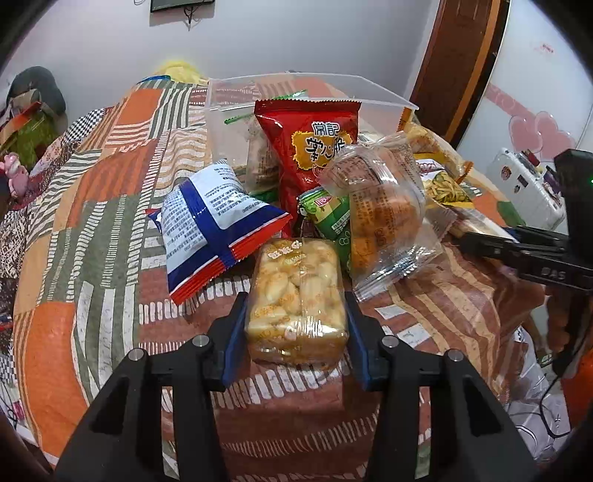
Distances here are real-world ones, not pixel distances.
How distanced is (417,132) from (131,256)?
0.961 feet

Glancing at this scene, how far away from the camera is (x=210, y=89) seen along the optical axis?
22.0 centimetres

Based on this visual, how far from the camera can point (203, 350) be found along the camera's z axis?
2.73 inches

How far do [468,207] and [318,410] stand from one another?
0.620ft

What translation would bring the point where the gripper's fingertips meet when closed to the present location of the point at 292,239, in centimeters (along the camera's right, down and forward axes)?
(-0.2, -3.5, 0.1)

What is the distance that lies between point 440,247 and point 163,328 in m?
0.20

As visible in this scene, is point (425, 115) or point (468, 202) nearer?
point (468, 202)

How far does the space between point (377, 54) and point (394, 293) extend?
6.830ft

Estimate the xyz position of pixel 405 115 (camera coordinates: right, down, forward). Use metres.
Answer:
(0.105, -0.121, 0.180)

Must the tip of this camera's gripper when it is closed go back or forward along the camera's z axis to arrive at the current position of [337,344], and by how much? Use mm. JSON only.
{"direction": "back", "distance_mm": 46}

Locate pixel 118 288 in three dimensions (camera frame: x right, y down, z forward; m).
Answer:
(-0.150, 0.040, 0.146)

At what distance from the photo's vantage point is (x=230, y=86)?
263mm

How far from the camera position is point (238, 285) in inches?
5.52

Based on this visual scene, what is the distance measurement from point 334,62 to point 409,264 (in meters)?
1.84

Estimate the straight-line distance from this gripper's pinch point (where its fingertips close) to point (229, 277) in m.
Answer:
0.05

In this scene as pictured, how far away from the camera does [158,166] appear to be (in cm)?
24.9

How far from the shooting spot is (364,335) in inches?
3.08

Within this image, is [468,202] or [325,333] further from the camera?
[468,202]

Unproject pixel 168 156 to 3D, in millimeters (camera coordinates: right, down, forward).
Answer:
(-178, -116, 264)

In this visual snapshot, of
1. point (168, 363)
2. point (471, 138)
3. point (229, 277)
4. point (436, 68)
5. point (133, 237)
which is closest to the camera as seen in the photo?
point (168, 363)

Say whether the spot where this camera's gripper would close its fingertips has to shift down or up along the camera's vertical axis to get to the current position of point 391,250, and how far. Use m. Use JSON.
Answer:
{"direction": "up", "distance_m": 0.029}

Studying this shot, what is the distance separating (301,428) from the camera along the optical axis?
8.3 centimetres

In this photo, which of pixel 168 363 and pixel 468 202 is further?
pixel 468 202

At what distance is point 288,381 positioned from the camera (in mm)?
98

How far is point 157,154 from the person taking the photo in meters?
0.27

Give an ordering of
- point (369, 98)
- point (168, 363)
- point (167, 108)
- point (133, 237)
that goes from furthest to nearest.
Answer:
1. point (167, 108)
2. point (369, 98)
3. point (133, 237)
4. point (168, 363)

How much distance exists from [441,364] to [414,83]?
8.043 ft
